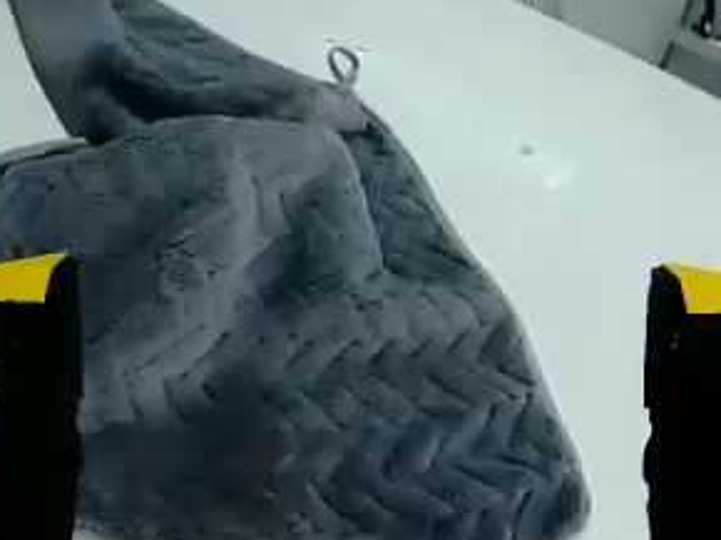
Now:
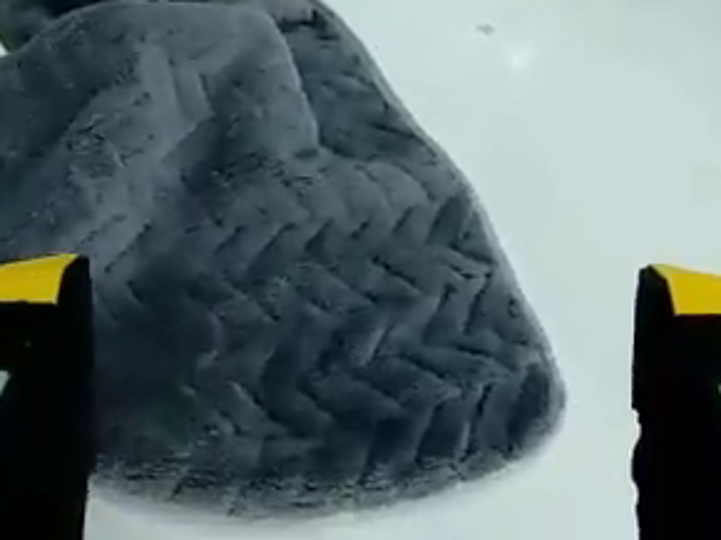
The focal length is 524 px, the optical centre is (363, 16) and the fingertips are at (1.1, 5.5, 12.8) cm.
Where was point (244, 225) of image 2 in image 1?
[315, 339]
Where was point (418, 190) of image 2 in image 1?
[471, 315]
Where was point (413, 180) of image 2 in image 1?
[467, 305]
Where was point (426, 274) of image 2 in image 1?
[476, 393]
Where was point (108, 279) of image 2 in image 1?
[184, 384]
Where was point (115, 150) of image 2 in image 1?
[204, 266]
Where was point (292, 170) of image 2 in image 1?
[364, 293]
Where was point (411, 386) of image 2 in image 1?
[462, 492]
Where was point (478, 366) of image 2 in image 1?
[519, 475]
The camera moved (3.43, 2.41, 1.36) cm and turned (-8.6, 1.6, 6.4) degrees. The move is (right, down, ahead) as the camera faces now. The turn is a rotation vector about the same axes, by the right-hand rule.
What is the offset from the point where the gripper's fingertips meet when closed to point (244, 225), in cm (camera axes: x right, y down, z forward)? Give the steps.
Same point in image 1: (315, 339)
Lens distortion: too large to triangulate
Depth by eye: about 18.5 cm
Right of the camera: about -4.5 cm
Down from the camera: about 7.9 cm
From the fingertips = (right, down, depth) - fingertips = (-4.5, 7.9, 18.5) - (1.1, 5.5, 12.8) = (-5.6, 2.4, 5.7) cm
Between the fingers? no
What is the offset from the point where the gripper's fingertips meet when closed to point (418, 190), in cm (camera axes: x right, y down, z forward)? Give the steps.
Same point in image 1: (471, 315)
Lens distortion: too large to triangulate
Depth by eye: about 22.1 cm
Right of the camera: about 2.4 cm
Down from the camera: about 7.7 cm
From the fingertips = (right, down, depth) - fingertips = (2.4, 7.7, 22.1) - (1.1, 5.5, 12.8) = (1.3, 2.2, 9.3) cm
Between the fingers? no
